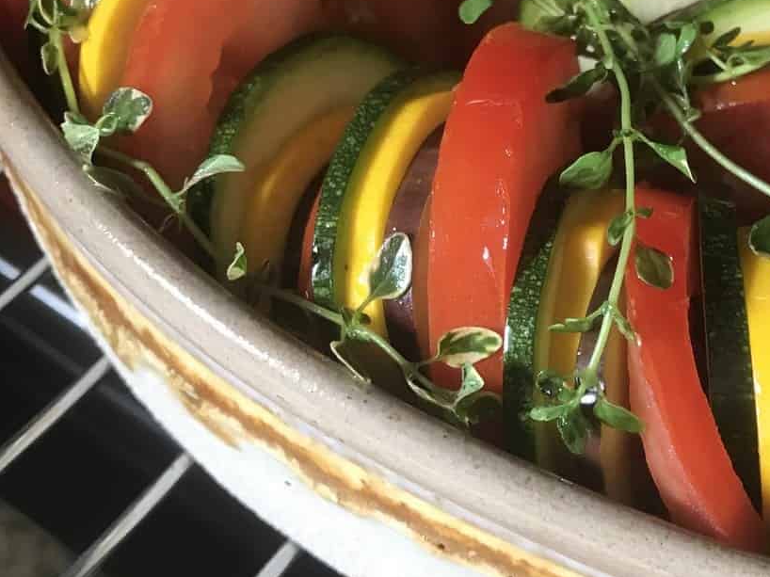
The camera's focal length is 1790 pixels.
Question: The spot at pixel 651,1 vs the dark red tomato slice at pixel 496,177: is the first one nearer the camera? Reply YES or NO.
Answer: NO.

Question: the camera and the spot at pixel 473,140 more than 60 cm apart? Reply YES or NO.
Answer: NO.

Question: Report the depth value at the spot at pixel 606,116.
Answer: 29.6 cm.

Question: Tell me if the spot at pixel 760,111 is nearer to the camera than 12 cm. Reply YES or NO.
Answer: NO.

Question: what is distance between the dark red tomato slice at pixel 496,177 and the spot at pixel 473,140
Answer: 0.7 cm.

